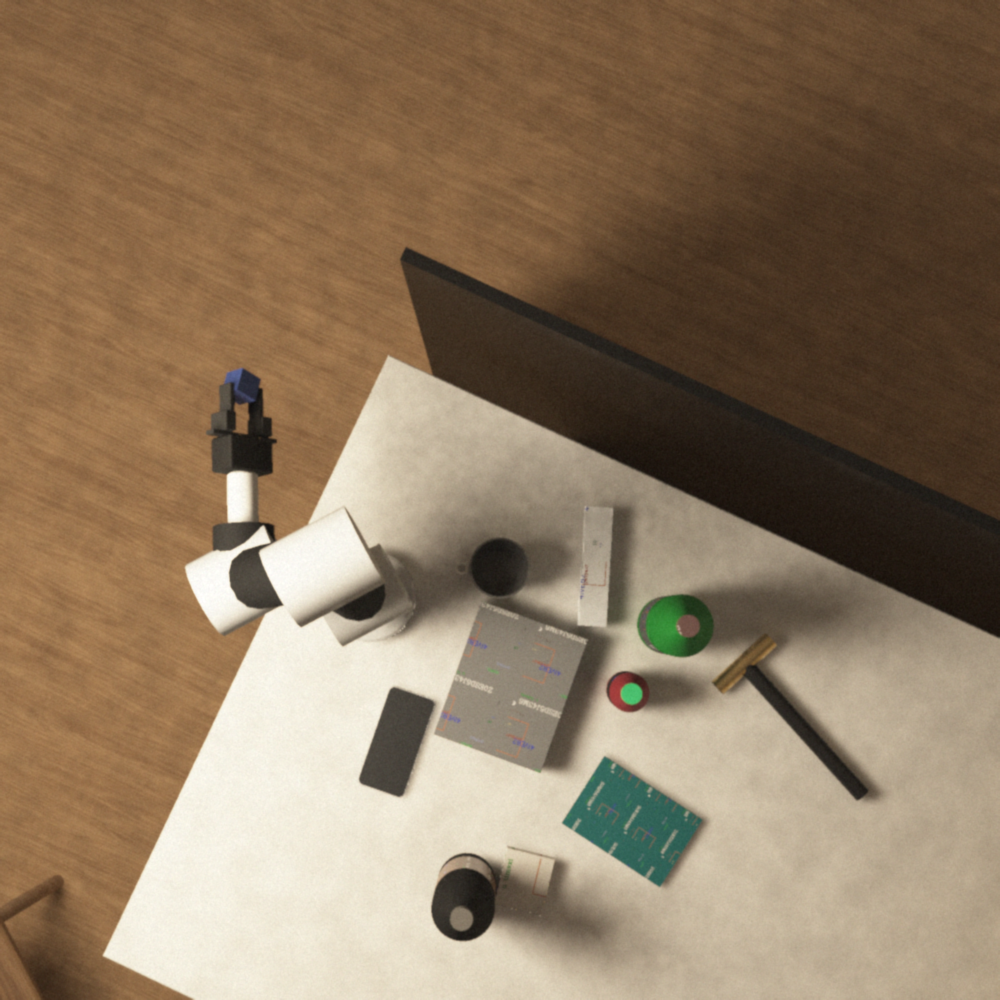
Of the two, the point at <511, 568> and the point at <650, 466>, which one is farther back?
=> The point at <650, 466>.
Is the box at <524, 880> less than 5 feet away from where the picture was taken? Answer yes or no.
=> No.
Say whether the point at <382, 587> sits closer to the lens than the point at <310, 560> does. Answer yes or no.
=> No.
